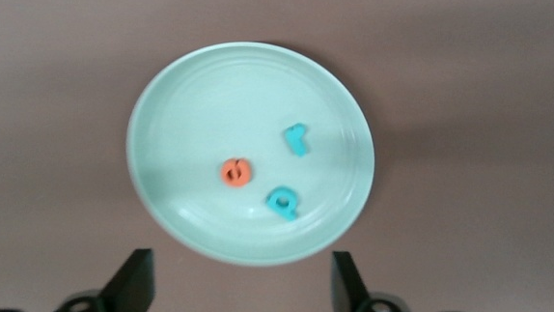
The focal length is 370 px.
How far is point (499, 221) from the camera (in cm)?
32.1
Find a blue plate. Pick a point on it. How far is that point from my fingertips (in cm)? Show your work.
Where the fingertips would meet: pixel (245, 265), depth ≈ 16.4 cm
Blue plate: pixel (225, 102), depth ≈ 30.4 cm
Ahead = object depth - fingertip depth = 30.4 - 16.4 = 14.0 cm
Right of the fingertips ≈ -2.5 cm
Down from the fingertips ≈ -8.1 cm
Total distance = √(ahead² + right² + down²) = √(14.0² + (-2.5)² + (-8.1)²) = 16.4 cm
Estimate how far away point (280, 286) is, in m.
0.376
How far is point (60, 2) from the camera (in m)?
0.293
